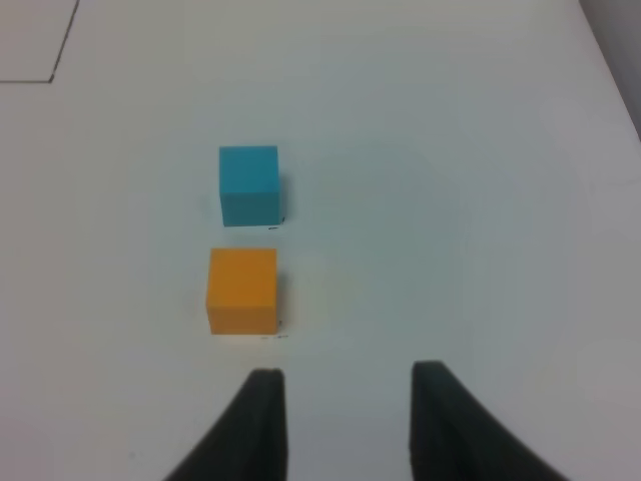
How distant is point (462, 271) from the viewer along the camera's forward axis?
427 mm

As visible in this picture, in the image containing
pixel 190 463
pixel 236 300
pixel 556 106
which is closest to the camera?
pixel 190 463

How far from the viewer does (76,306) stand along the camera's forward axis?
1.291ft

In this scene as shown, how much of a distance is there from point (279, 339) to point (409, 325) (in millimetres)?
85

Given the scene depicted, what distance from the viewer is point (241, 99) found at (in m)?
0.51

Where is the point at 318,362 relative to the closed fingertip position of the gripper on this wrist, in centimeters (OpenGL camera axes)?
(-0.5, -4.6, -26.1)

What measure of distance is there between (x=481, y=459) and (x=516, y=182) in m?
0.42

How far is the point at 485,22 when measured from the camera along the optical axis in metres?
0.59

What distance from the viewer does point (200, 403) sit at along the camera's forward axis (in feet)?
1.19

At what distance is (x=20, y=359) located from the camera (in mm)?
371

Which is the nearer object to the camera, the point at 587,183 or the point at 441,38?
the point at 587,183

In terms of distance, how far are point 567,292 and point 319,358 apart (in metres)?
0.18

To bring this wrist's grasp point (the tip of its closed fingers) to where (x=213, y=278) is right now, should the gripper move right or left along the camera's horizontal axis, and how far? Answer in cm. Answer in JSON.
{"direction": "left", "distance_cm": 6.7}

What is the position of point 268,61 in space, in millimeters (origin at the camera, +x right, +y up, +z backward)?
(-48, 159, -541)

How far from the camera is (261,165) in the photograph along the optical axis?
1.370 ft

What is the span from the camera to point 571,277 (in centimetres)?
43.0

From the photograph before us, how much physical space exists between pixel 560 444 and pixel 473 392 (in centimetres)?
5.6

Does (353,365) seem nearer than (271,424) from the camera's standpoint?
No

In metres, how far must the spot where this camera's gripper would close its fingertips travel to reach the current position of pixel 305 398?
0.26

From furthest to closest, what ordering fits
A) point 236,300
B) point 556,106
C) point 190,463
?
point 556,106 → point 236,300 → point 190,463

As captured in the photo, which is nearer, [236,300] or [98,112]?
[236,300]

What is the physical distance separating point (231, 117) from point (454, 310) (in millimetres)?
236

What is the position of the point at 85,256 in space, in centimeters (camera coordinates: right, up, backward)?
(-16.0, -1.0, -41.5)

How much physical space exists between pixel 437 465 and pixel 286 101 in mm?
446

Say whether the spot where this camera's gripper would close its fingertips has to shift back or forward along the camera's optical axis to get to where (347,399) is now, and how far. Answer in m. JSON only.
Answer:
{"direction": "forward", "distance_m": 0.249}

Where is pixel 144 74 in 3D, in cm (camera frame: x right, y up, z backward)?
(-15.1, 14.1, -52.1)

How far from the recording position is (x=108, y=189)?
448 millimetres
